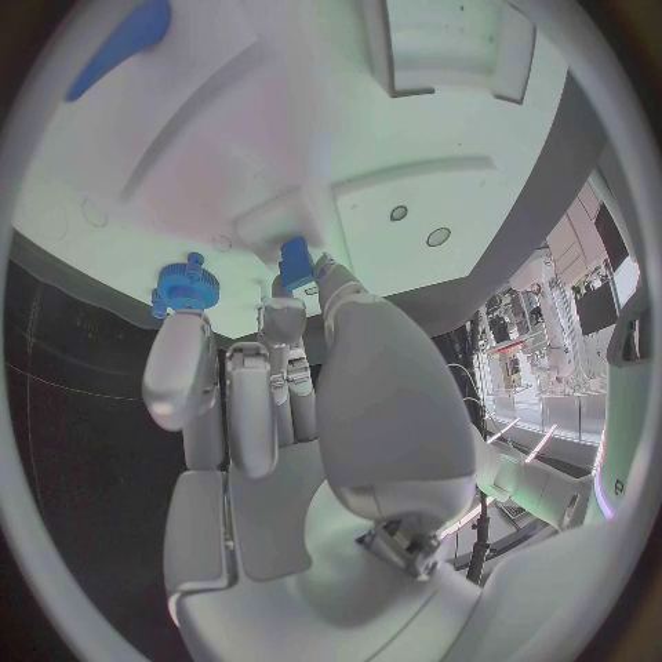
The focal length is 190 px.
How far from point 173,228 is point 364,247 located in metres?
0.139

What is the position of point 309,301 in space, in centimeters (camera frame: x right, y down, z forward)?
(-1.6, -2.6, 19.9)

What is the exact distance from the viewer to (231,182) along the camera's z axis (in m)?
0.082

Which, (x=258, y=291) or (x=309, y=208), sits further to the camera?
(x=258, y=291)

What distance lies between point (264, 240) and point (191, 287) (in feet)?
0.240

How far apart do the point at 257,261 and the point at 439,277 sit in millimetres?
202

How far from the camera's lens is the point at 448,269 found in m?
0.181

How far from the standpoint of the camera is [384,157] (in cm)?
8.2

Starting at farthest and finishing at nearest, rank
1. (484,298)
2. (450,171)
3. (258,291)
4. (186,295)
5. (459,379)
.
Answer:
1. (459,379)
2. (484,298)
3. (258,291)
4. (186,295)
5. (450,171)

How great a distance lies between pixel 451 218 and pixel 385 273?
0.076 metres

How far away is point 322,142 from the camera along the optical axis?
0.074m

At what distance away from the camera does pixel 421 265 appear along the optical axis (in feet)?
0.550

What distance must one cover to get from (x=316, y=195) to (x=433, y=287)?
0.200m

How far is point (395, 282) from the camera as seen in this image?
0.192 metres

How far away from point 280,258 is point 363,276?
8.0 centimetres

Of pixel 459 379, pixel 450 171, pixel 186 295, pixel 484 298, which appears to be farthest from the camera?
pixel 459 379

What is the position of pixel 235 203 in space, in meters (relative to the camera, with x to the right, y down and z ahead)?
(-0.053, -0.061, 0.094)

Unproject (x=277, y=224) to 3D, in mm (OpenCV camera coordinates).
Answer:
(-29, -54, 107)

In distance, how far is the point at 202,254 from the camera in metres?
0.121

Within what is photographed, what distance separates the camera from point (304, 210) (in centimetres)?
10.2

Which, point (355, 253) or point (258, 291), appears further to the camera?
point (258, 291)

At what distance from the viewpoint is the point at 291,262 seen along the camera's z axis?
11.8cm

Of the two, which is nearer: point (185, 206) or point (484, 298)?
point (185, 206)
